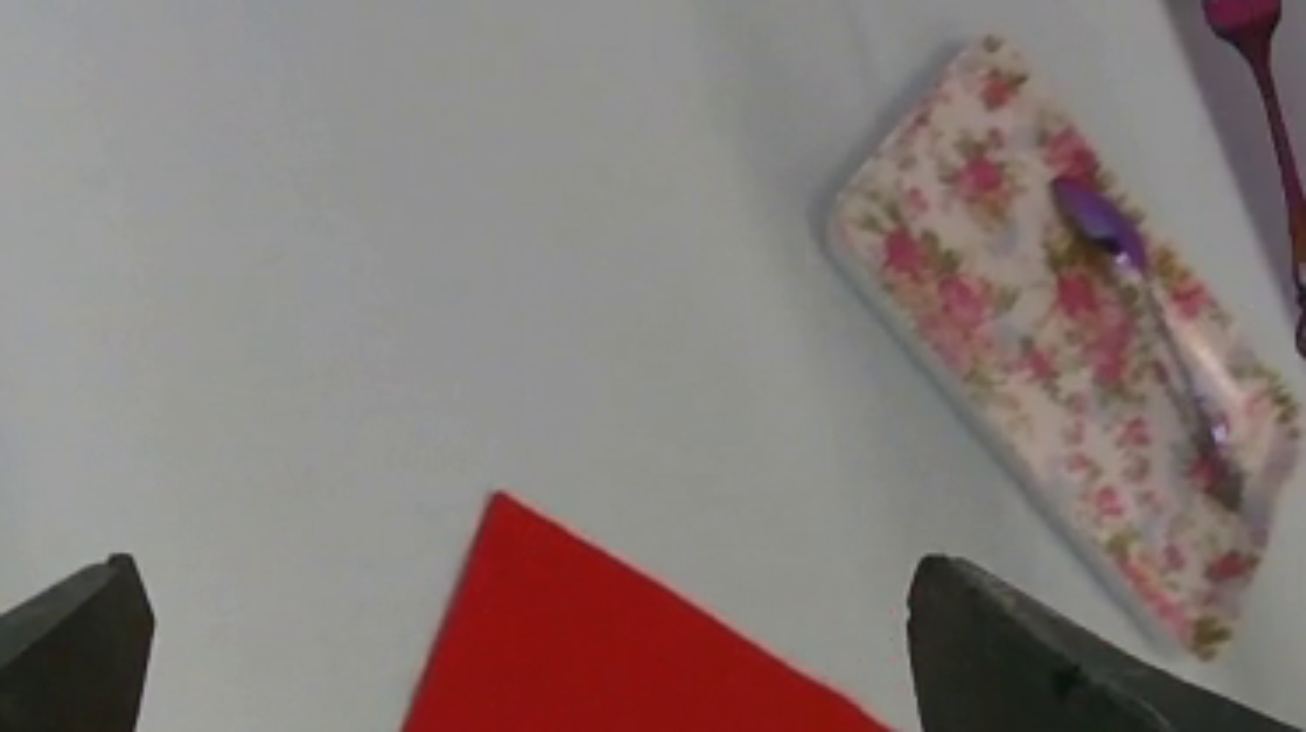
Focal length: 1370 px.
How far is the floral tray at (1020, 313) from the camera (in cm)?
72.7
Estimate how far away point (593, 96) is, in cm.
58.9
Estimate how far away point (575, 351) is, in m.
0.54
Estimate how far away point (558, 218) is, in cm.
55.8
